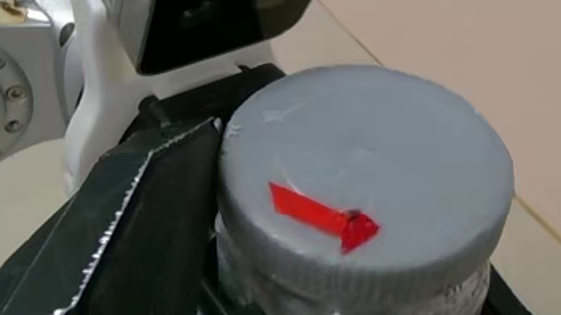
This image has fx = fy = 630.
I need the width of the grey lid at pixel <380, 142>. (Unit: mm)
It's about 45 mm across.

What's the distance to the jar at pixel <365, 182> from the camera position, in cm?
Around 9.6 cm.

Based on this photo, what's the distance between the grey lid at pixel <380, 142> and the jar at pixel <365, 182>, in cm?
About 1.0 cm.

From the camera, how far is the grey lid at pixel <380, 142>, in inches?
4.1 in from the camera.

